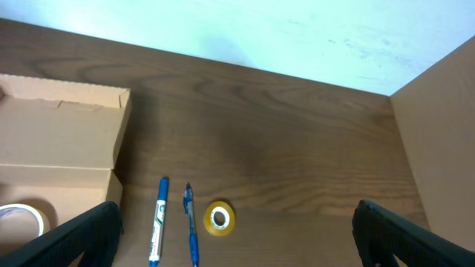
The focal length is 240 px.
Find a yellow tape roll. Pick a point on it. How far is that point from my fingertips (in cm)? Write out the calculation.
Where the fingertips would meet: pixel (234, 220), depth ≈ 9.5 cm
Yellow tape roll: pixel (218, 229), depth ≈ 41.5 cm
Ahead = object depth − fingertip depth = 41.5 − 9.5 = 32.0 cm
Right of the fingertips ≈ -2.9 cm
Down from the fingertips ≈ 13.3 cm
Distance = √(ahead² + right² + down²) = √(32.0² + (-2.9)² + 13.3²) = 34.8 cm
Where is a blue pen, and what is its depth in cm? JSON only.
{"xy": [156, 238], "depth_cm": 39.0}
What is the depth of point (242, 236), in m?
0.434
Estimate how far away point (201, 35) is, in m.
0.539
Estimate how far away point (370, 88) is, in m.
0.677
